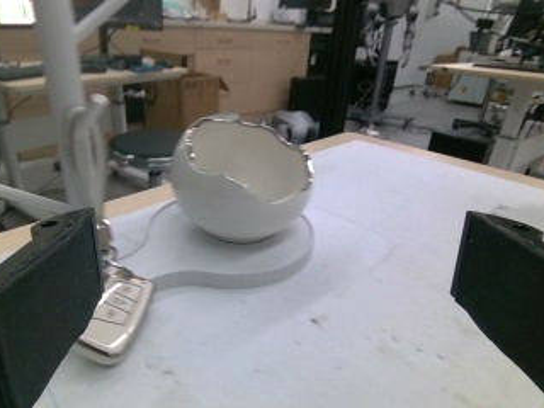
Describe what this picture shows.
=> A white bowl shaped like a broken eggshell sits on a white board on a table, with a key fob nearby, two dark gripper fingers at the sides, and a cluttered lab or workshop behind.
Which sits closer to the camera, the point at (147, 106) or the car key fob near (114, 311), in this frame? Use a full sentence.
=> In this photo, of the point at (147, 106) and the car key fob near (114, 311), the one closer to the camera is the car key fob near (114, 311).
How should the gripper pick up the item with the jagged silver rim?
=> Grip it gently and avoid squeezing hard, since it looks like it could be fragile.
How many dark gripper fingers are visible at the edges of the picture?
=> There are two dark gripper fingers, one on each side.
